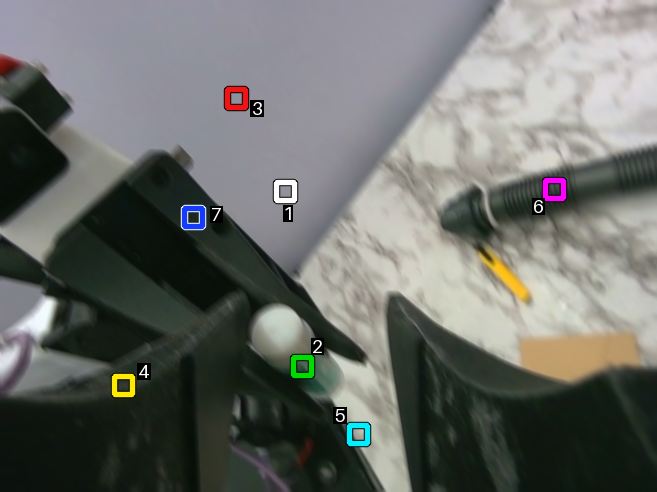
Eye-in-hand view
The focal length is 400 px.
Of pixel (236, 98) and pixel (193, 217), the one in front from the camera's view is pixel (193, 217).
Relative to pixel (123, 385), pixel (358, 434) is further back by 50 cm.
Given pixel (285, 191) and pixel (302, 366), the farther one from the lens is pixel (285, 191).
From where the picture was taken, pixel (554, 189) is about 45 cm away.
